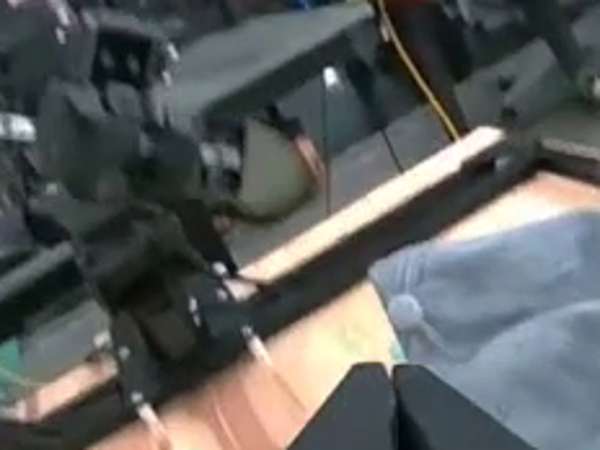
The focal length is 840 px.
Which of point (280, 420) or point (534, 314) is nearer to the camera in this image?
point (534, 314)

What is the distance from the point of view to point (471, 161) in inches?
32.98

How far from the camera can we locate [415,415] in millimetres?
87

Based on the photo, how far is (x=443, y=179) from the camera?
841 millimetres

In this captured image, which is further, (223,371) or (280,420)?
(223,371)

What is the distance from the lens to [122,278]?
68.2cm

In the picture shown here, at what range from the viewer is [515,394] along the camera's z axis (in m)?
0.372

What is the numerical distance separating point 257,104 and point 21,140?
25.99 inches

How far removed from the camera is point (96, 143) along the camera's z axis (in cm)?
51.0

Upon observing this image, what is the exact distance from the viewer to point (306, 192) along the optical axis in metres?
3.548

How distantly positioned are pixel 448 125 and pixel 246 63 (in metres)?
1.988

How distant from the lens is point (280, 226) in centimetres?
353.4

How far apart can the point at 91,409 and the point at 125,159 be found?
11.62 inches

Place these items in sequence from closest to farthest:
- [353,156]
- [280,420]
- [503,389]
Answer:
[503,389] → [280,420] → [353,156]

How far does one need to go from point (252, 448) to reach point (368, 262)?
230mm

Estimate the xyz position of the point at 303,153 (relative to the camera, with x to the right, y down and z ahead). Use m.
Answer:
(0.020, -0.294, 3.507)

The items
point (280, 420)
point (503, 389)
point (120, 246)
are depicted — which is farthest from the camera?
point (120, 246)

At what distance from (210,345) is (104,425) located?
113 mm

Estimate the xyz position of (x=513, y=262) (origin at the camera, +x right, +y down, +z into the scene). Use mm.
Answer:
(102, 18, 398)

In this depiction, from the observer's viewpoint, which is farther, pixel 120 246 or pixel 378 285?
pixel 120 246

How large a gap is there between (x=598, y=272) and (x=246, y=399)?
1.115ft

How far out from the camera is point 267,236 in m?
3.530

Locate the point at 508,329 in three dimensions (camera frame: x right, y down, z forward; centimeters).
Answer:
(9.7, 4.9, 38.7)
